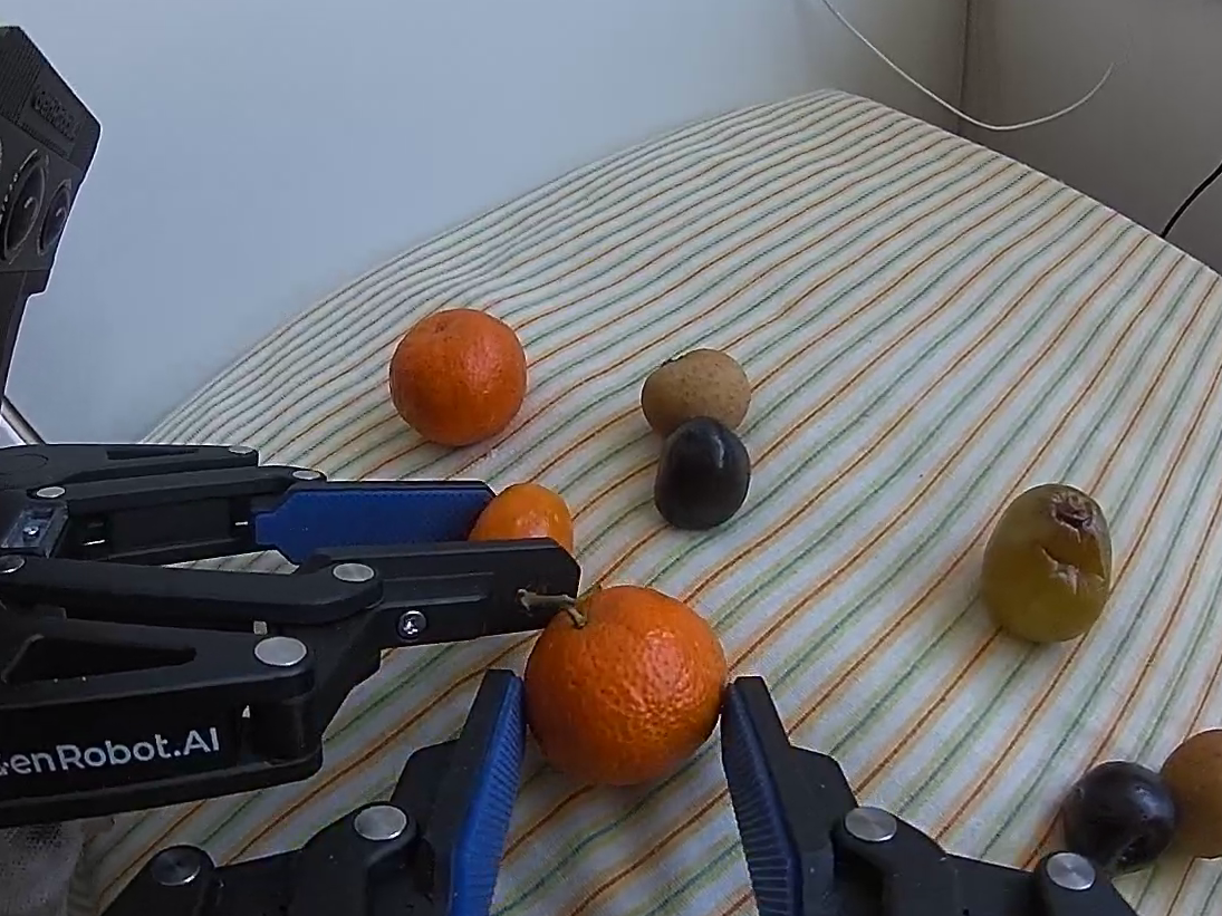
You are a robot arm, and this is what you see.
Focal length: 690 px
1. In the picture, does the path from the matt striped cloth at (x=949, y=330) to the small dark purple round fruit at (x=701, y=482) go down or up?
down
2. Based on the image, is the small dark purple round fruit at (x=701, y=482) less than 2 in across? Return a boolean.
true
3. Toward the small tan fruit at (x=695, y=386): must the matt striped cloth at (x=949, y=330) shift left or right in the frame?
left
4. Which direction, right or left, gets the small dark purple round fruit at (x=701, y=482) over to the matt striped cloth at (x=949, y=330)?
right
